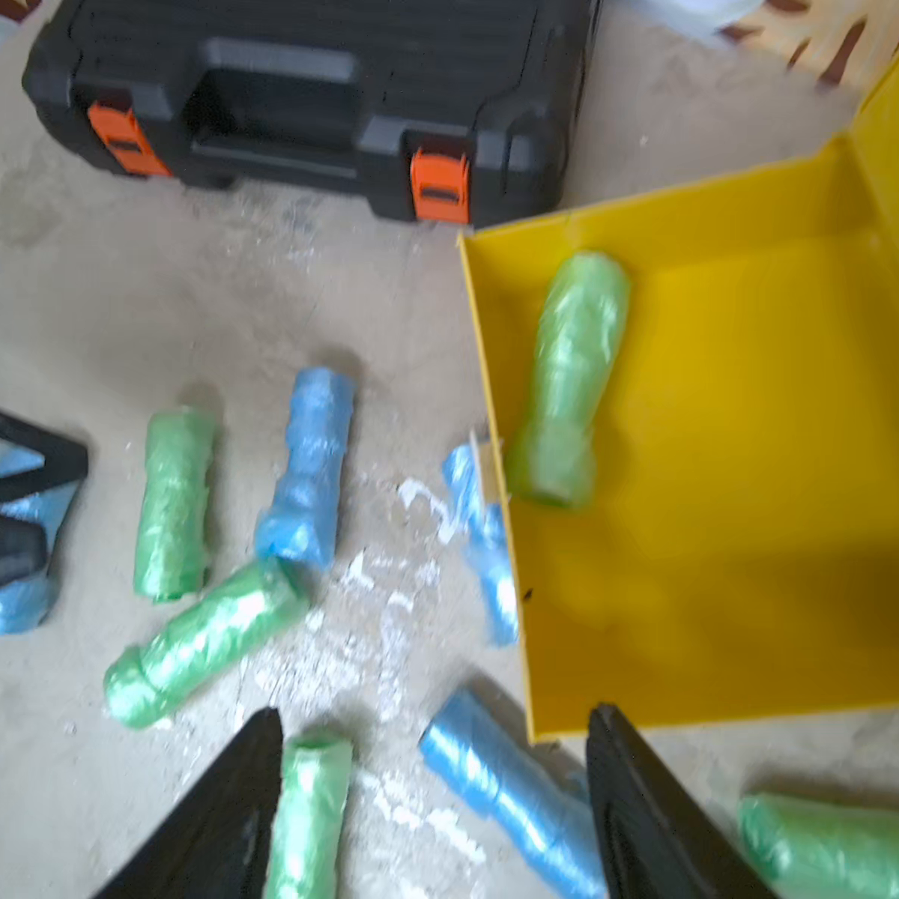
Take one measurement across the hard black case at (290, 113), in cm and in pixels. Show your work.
Actual span ≈ 35.6 cm
Edge pixels: (37, 113), (574, 113)
Apparent span = 574 − 37 = 537 px
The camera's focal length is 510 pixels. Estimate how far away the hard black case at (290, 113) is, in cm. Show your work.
Distance = focal length × actual span ÷ apparent span = 510 × 35.6 ÷ 537 = 33.8 cm
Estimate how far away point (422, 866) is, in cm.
27.0
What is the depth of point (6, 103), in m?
0.431
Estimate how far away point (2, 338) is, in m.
0.374
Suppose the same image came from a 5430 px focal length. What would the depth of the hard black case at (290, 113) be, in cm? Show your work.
Distance = focal length × actual span ÷ apparent span = 5430 × 35.6 ÷ 537 = 360.0 cm
